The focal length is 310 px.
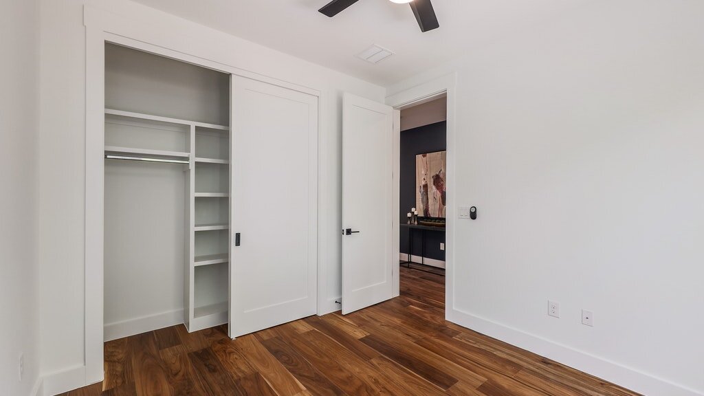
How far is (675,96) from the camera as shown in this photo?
1.91 meters

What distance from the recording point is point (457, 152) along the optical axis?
3080 millimetres

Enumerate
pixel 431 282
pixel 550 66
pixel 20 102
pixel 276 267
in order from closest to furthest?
pixel 20 102 → pixel 550 66 → pixel 276 267 → pixel 431 282

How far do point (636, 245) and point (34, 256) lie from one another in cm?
374

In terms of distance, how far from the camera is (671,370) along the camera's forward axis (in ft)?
6.23

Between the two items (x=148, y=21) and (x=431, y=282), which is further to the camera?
(x=431, y=282)

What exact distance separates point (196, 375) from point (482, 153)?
9.58 ft

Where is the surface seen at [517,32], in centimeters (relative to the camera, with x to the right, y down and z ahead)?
(139, -139, 261)

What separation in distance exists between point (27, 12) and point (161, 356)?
2367 millimetres

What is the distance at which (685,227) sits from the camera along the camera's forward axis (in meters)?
1.87

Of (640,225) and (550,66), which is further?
(550,66)

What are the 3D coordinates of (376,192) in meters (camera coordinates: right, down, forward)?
(0.29, -0.07, 3.63)

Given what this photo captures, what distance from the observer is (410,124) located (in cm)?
580

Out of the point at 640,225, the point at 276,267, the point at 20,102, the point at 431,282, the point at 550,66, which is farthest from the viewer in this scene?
the point at 431,282

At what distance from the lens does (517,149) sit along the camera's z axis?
2.64 meters

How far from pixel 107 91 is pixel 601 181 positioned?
13.0 feet

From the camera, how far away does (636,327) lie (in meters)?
2.03

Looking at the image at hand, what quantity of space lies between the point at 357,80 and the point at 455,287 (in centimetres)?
253

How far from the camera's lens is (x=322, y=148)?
3.28 m

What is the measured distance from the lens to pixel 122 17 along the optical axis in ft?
7.13

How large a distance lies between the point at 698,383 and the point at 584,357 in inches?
21.8

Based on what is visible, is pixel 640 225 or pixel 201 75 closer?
pixel 640 225

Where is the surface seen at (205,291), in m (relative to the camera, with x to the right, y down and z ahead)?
(-1.50, 0.95, 3.15)
